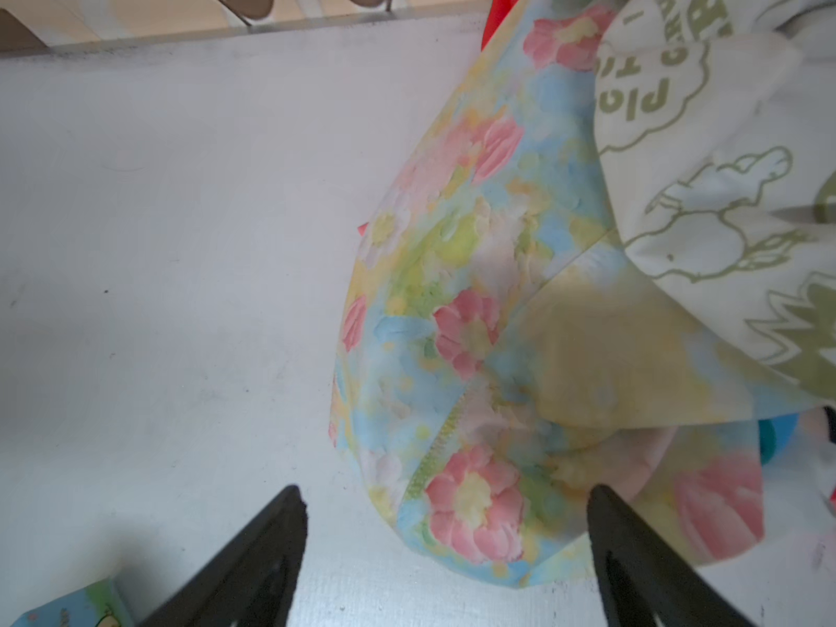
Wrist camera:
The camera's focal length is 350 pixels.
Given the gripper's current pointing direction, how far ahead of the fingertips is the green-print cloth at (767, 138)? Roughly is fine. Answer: about 0.05 m
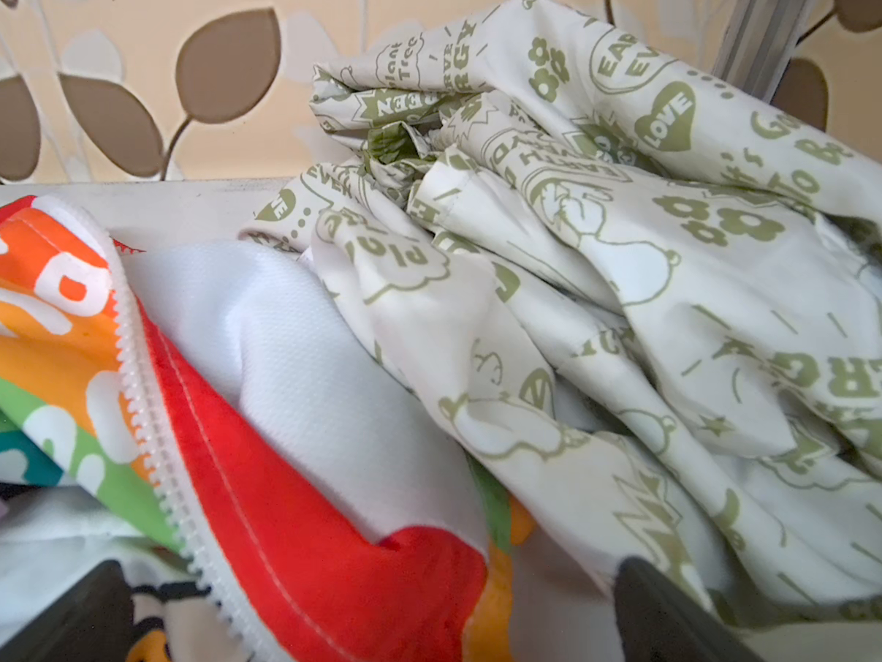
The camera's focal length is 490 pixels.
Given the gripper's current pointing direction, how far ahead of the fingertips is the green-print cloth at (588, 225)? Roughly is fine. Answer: about 0.09 m
